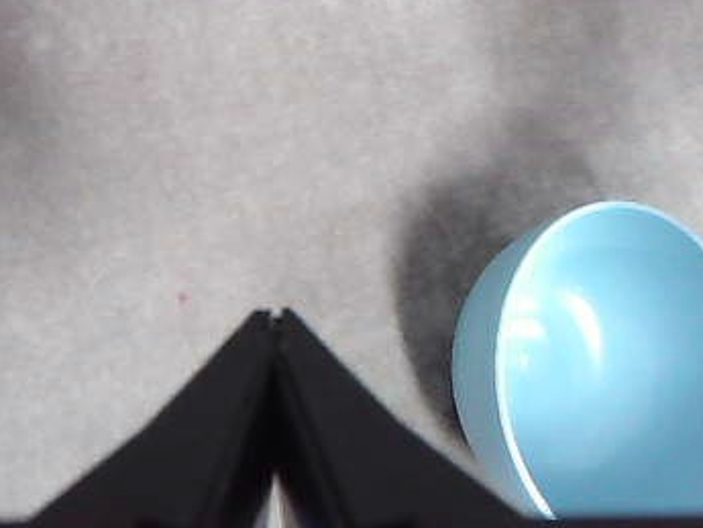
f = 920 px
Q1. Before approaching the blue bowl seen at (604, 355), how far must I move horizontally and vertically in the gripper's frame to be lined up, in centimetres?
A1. 13.2 centimetres to the right and 13.5 centimetres down

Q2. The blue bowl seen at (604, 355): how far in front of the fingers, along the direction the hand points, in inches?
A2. 8.5 inches

